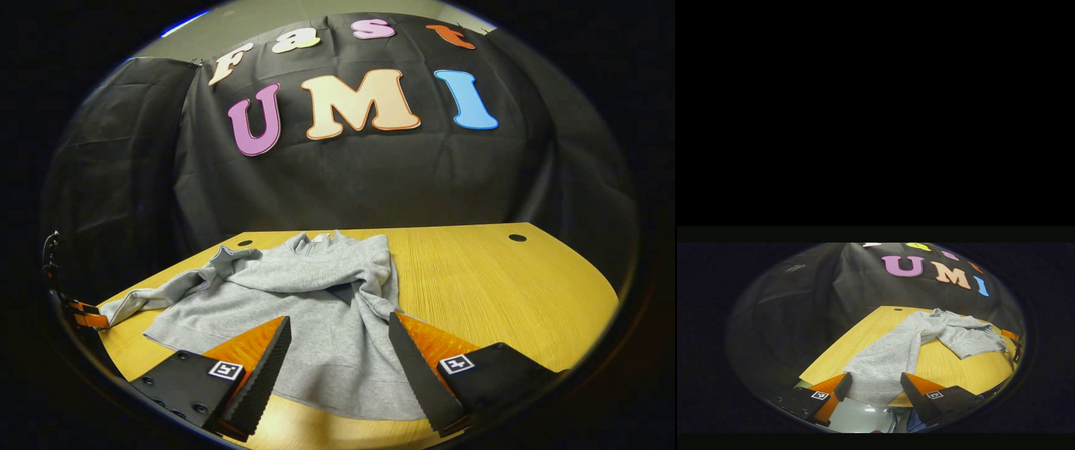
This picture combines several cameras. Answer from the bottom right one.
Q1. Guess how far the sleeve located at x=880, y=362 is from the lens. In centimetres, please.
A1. 17.9 centimetres

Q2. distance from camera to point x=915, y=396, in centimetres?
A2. 8.2 centimetres

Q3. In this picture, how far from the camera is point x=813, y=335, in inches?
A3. 25.5 inches

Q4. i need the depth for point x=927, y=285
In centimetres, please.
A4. 60.0 centimetres

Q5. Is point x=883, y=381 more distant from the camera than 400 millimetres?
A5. nope

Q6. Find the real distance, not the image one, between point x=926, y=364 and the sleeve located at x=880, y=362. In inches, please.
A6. 3.9 inches

